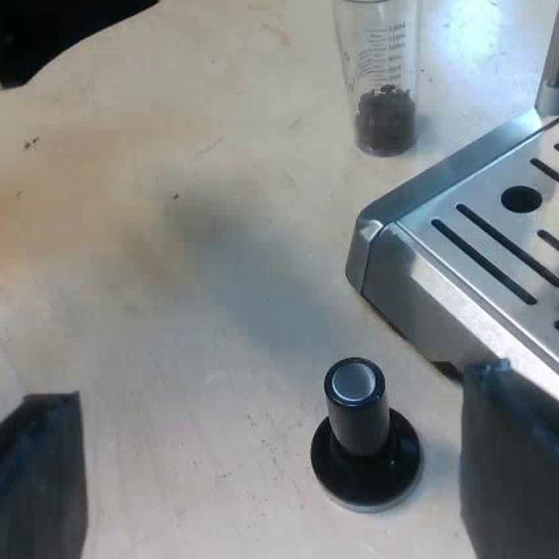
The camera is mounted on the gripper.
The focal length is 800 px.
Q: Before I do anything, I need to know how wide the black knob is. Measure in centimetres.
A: About 4.8 cm.
